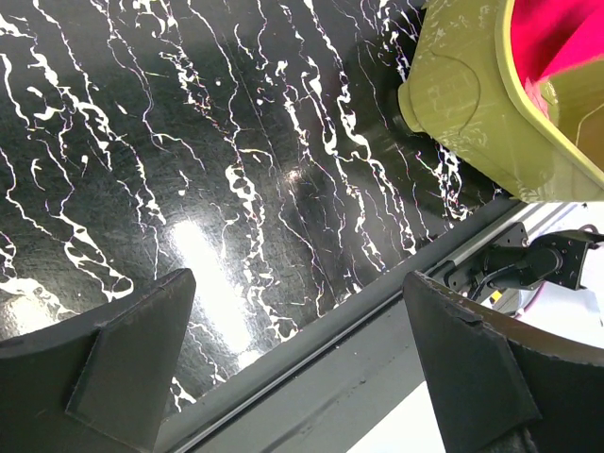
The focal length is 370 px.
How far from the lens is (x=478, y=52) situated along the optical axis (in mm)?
379

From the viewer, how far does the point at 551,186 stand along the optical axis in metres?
0.51

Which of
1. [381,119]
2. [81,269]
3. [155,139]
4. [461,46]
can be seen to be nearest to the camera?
[81,269]

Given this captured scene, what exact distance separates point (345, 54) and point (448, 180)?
235 millimetres

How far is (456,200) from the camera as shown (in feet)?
1.81

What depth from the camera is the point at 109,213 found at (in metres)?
0.34

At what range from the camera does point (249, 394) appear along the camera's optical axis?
1.304 feet

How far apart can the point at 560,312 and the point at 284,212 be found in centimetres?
57.4

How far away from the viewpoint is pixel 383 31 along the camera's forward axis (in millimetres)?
500

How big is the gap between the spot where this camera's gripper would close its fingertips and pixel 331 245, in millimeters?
302

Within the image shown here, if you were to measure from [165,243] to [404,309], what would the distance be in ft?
1.04

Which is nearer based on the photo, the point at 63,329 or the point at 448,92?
the point at 63,329

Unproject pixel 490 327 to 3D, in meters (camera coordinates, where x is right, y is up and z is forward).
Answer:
(0.044, -0.023, 0.087)

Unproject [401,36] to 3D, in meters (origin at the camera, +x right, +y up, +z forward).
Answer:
(0.139, 0.274, 0.515)

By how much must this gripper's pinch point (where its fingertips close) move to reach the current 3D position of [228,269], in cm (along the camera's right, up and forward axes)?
(-7.7, -2.2, 24.1)

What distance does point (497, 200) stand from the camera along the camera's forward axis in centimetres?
60.0

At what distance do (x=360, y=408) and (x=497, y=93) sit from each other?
391 mm

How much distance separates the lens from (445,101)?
0.43 m

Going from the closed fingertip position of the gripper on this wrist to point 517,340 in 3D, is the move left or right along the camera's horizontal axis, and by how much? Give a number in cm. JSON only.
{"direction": "right", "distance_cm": 4.8}

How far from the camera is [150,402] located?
0.11m

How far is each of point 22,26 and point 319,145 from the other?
0.30 metres

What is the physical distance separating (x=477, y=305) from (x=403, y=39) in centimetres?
51.3

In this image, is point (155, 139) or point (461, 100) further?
point (461, 100)

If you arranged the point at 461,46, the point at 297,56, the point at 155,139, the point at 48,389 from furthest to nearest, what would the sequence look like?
the point at 297,56 > the point at 461,46 > the point at 155,139 > the point at 48,389

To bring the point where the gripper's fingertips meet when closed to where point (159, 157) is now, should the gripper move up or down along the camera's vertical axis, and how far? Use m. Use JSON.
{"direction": "up", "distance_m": 0.092}

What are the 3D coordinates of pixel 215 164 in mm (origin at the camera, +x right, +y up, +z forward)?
(-93, 69, 388)

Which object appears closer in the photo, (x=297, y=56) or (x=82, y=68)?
(x=82, y=68)
